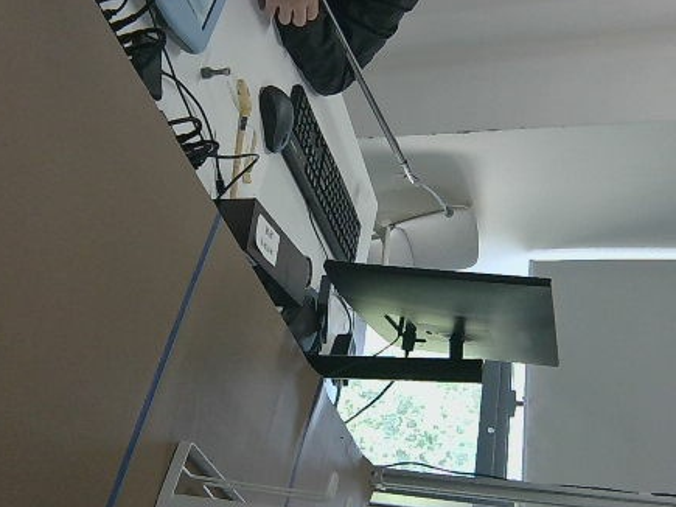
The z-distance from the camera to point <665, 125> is 2.19 m.
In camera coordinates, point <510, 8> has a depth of 2.40 m.
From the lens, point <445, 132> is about 2.38 m away.
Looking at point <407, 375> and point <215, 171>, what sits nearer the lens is point <215, 171>.
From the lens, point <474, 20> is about 2.44 m away.
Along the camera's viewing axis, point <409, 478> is 1.37 m out.
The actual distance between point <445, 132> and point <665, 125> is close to 0.65 m.
